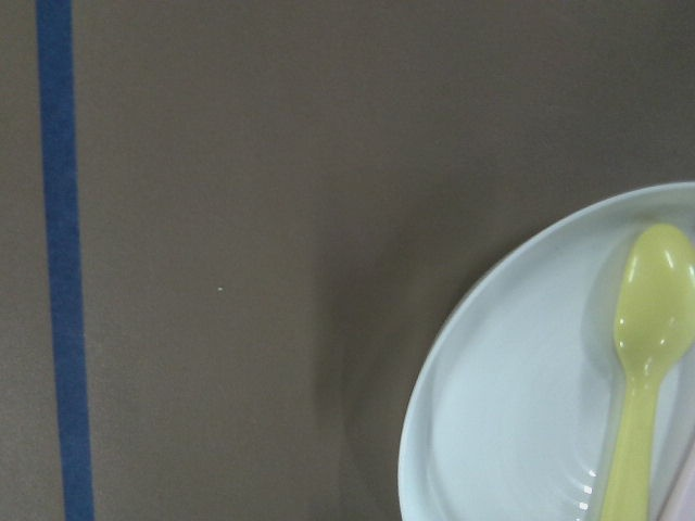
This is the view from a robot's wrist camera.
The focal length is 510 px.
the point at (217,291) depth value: 18 centimetres
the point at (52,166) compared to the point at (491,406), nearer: the point at (52,166)
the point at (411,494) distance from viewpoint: 19 centimetres
